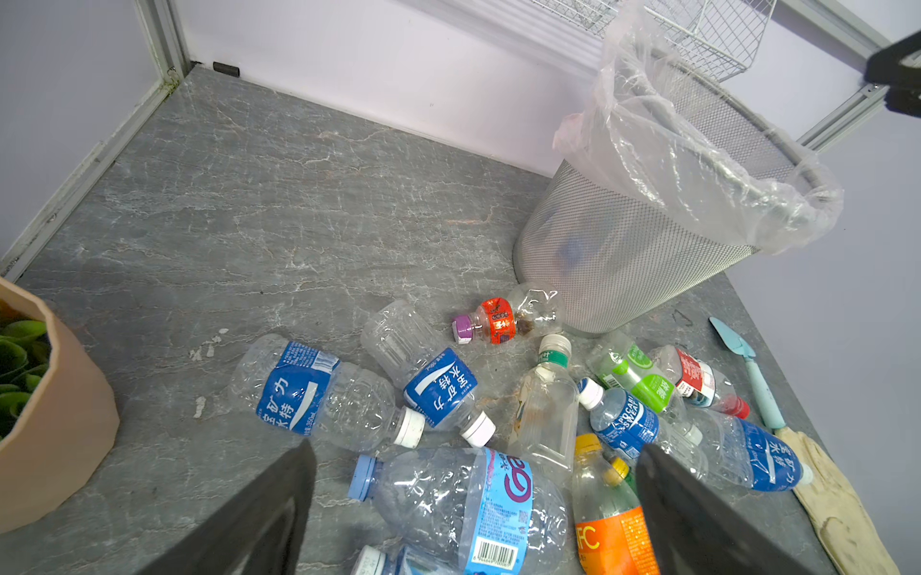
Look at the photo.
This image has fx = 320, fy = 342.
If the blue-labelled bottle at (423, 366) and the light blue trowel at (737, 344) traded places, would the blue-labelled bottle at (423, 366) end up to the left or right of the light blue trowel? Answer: right
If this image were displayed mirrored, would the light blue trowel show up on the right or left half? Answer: left
